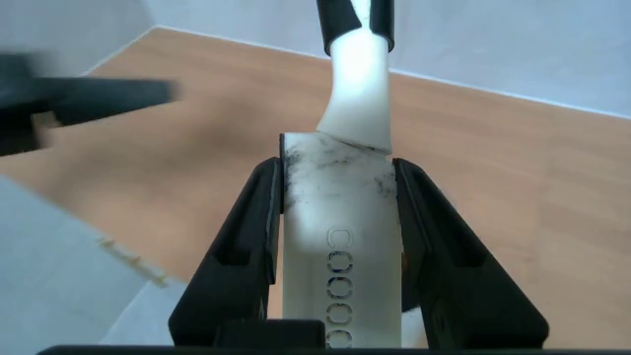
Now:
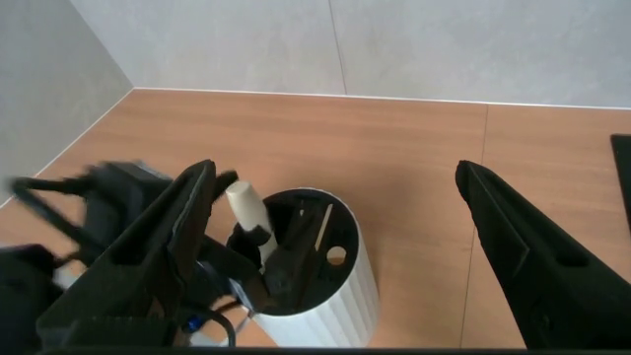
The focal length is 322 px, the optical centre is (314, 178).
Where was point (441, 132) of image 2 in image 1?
[500, 127]
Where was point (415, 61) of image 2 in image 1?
[489, 43]
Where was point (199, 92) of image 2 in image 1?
[230, 41]
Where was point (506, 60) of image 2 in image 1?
[596, 58]
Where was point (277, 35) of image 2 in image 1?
out of view
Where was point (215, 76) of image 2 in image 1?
[253, 25]
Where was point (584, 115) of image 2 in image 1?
out of view
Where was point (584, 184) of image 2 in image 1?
out of view
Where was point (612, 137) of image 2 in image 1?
out of view
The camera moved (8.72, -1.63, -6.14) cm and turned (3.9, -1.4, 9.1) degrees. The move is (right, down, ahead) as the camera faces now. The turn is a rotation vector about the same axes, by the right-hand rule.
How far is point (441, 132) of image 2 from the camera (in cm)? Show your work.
Same point in image 1: (500, 127)
Lens distortion: small
With the camera's turn undone = (500, 127) rotated by (-3.9, 1.4, -9.1) degrees = (500, 119)
Parallax in x = 500 - 441 = 59 px
Pixels from centre = 500 - 314 = 186 px
Depth = (focal length × move right - pixels from centre × move ahead) / parallax = (322 × 8.72 - 186 × (-6.14)) / 59 = (2807.84 - (-1142.04)) / 59 = 3949.88 / 59 = 66.9 cm
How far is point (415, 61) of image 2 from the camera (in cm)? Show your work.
Same point in image 1: (489, 43)
Lens distortion: small
With the camera's turn undone = (489, 43) rotated by (-3.9, 1.4, -9.1) degrees = (473, 41)
Parallax in x = 473 - 415 = 58 px
Pixels from centre = 473 - 314 = 159 px
Depth = (focal length × move right - pixels from centre × move ahead) / parallax = (322 × 8.72 - 159 × (-6.14)) / 58 = (2807.84 - (-976.26)) / 58 = 3784.1 / 58 = 65.2 cm
